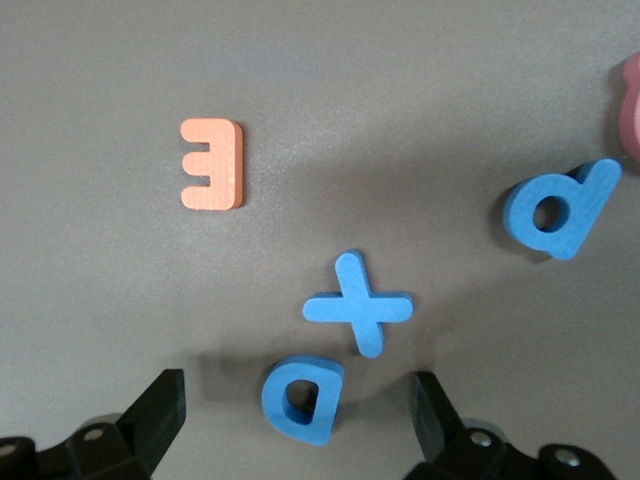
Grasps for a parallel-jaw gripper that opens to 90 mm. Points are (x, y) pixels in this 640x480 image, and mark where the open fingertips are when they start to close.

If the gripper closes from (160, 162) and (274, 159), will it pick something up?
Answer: Yes

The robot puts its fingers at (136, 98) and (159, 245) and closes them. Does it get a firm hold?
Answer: No

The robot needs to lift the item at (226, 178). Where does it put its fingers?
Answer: [[161, 165], [273, 165]]

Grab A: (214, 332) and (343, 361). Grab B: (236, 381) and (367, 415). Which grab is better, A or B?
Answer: B

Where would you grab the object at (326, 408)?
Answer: [[238, 376], [367, 411]]

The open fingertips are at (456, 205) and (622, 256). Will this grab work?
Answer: Yes

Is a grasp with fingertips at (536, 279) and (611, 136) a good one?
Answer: Yes

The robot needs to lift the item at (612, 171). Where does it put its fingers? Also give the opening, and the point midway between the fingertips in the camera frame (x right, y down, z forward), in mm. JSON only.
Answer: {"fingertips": [[481, 170], [620, 231]], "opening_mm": 48, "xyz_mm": [74, -14, 125]}

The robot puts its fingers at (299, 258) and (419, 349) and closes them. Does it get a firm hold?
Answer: Yes

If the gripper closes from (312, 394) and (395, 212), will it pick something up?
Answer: No

